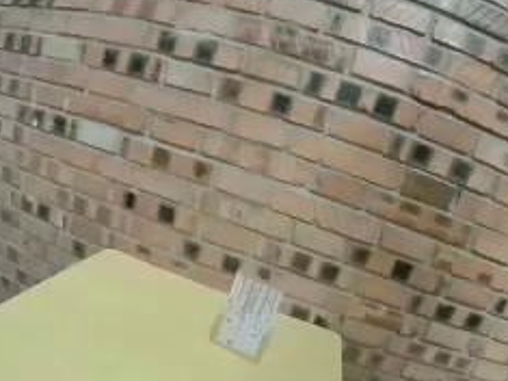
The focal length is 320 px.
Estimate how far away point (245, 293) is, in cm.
57.6
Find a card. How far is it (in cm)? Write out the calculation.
Position in the image: (247, 312)
Edges: (225, 306), (273, 326)
Size in the image = sqrt((273 - 225)^2 + (326 - 306)^2) = 52 px
Real size ≈ 9.5 cm
Depth = focal length * real size / size in the image = 320 * 9.5 / 52 = 58.5 cm
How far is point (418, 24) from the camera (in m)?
0.550
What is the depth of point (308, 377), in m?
0.583
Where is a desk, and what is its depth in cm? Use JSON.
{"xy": [59, 371], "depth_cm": 38.3}
